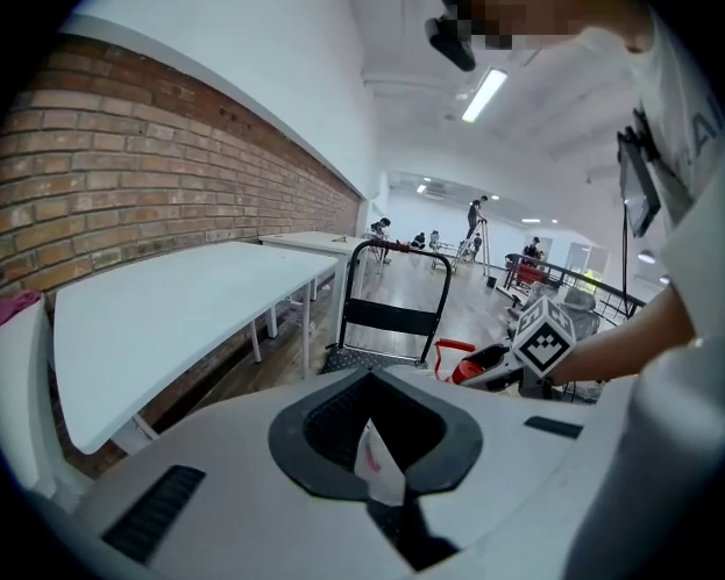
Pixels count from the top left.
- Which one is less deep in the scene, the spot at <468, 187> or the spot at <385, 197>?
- the spot at <468, 187>
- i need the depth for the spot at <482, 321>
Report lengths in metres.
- approx. 2.05 meters
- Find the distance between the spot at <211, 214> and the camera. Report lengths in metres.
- approx. 0.61 meters
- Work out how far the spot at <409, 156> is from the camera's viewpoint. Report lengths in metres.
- approx. 2.95 meters
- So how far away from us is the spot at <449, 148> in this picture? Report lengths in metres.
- approx. 2.73 meters
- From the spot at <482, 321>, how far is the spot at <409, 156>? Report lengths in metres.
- approx. 3.32 meters
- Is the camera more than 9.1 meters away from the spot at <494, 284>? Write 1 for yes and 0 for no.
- 0
